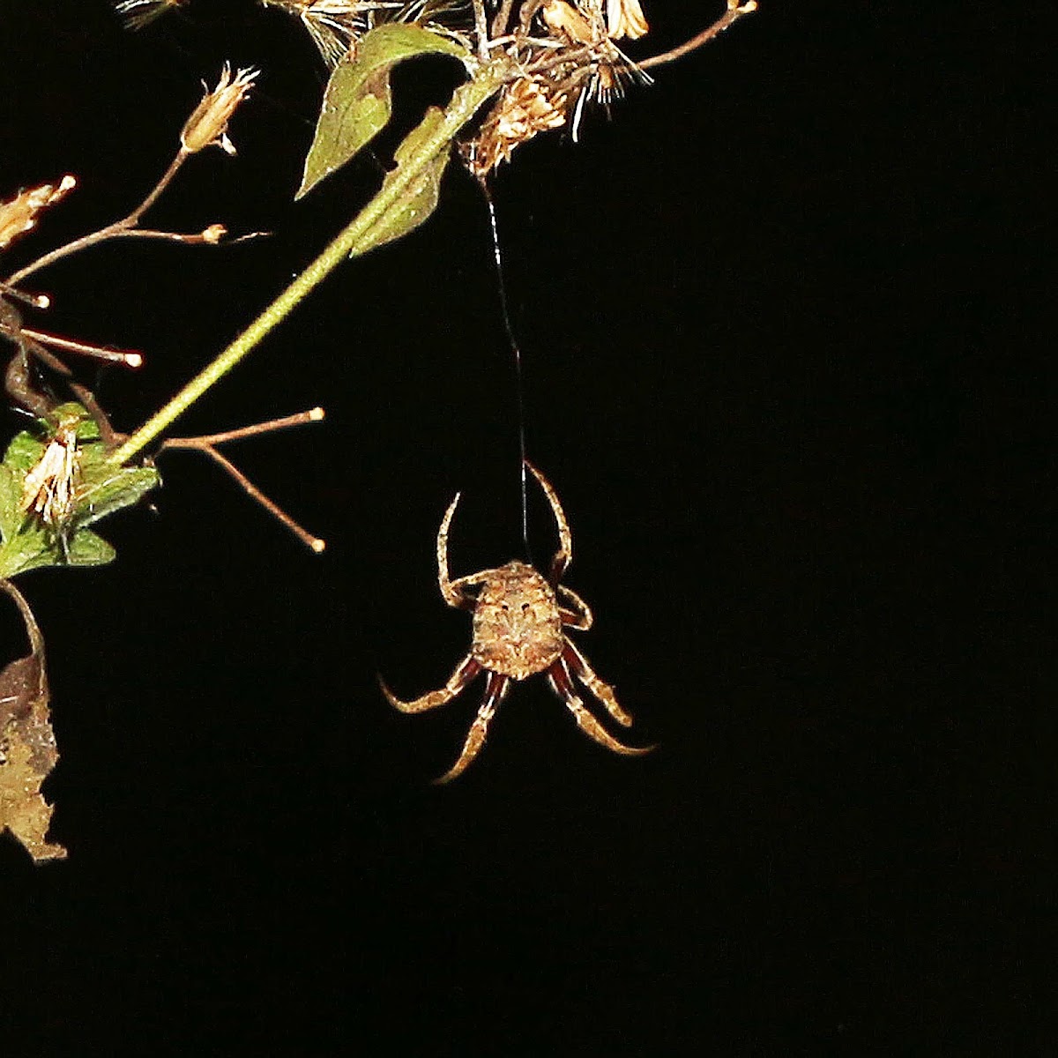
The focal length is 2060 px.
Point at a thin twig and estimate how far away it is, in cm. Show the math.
Position in the image: (240, 477)
Endpoints: (202, 435), (324, 543)
Apparent span = √((324 − 202)² + (543 − 435)²) = 163 px
True span ≈ 1.3 cm
Distance from the camera = focal length × true span / apparent span = 2060 × 1.3 / 163 = 16.4 cm
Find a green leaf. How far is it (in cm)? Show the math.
Position in the image: (366, 94)
Endpoints: (294, 196), (421, 26)
Apparent span = √((421 − 294)² + (196 − 26)²) = 212 px
True span ≈ 1.7 cm
Distance from the camera = focal length × true span / apparent span = 2060 × 1.7 / 212 = 16.5 cm
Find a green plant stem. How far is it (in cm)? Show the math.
Position in the image: (328, 257)
Endpoints: (118, 464), (506, 63)
Apparent span = √((506 − 118)² + (464 − 63)²) = 558 px
True span ≈ 4.5 cm
Distance from the camera = focal length × true span / apparent span = 2060 × 4.5 / 558 = 16.6 cm
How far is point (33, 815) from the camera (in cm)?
18.7
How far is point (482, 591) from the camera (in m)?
0.229
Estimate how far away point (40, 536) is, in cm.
17.5
